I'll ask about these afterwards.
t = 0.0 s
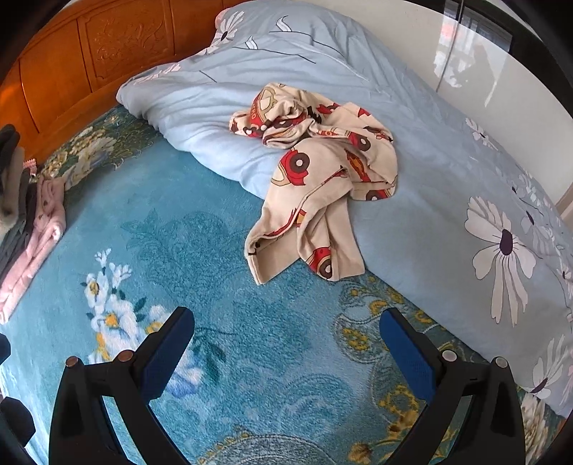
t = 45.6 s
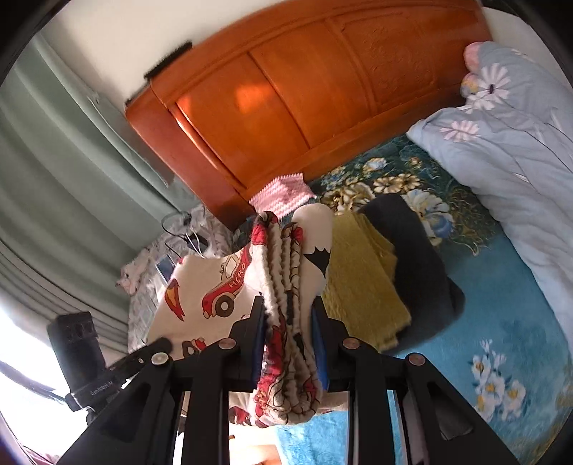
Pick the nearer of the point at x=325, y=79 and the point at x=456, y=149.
The point at x=456, y=149.
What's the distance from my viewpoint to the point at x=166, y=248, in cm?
79.9cm.
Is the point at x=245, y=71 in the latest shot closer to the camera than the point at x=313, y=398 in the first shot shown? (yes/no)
No.
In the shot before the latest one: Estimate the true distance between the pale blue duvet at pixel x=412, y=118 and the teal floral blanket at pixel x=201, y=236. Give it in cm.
50.0cm.
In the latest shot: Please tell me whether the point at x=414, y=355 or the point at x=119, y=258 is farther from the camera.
The point at x=119, y=258.
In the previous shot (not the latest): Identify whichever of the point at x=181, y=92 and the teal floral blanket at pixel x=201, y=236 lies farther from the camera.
The point at x=181, y=92.
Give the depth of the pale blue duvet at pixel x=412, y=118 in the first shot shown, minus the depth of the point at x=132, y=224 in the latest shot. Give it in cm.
-53.7cm.
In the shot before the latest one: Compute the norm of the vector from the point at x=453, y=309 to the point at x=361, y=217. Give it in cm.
16.6cm.
